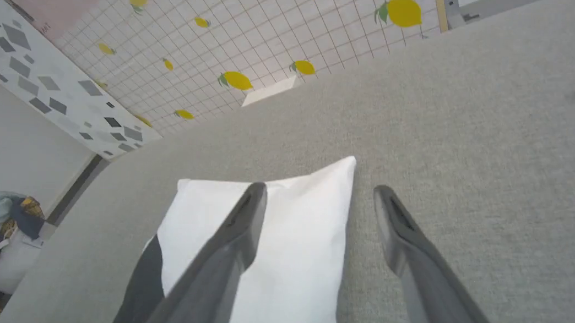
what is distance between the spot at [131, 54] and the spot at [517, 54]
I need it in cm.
around 116.9 centimeters
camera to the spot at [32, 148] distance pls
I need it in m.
around 1.729 meters
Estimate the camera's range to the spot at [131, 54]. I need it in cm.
around 104.3 centimeters
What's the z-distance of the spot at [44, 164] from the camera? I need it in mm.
around 1778 millimeters
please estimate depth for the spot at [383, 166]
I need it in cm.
around 21.5 centimeters
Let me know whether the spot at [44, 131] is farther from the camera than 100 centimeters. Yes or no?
yes
